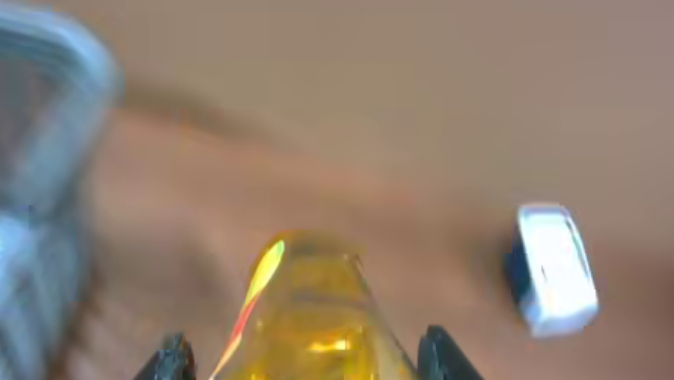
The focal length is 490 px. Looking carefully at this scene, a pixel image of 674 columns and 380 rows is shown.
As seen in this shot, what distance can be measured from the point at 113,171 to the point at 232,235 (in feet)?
0.622

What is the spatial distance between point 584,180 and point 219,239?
1.639 feet

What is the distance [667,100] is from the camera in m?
0.576

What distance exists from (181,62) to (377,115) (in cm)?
26.2

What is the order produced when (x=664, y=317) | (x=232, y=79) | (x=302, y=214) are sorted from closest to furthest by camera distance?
(x=232, y=79), (x=302, y=214), (x=664, y=317)

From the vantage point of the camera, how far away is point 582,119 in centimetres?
60.9

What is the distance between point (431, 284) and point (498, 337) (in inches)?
4.17

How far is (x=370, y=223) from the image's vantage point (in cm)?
71.1

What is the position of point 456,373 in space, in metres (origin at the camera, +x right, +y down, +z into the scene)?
(0.017, 0.026, 0.071)

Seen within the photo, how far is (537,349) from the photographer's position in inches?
25.33

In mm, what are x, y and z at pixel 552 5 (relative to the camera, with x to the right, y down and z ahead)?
(224, -192, 513)

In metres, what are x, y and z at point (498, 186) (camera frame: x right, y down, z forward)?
(0.231, -0.005, 0.710)

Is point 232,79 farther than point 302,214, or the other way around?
point 302,214

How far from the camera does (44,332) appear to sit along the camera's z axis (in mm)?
441

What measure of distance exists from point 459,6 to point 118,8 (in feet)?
1.302

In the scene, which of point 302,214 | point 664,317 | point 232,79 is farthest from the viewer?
point 664,317

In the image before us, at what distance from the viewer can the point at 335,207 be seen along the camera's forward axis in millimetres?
714

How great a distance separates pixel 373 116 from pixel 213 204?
0.245 m

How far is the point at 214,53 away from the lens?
60.6 cm

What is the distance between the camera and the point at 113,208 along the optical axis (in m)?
0.616

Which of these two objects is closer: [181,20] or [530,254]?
[181,20]

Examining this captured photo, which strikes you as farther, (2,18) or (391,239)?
(391,239)

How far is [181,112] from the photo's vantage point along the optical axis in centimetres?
68.2
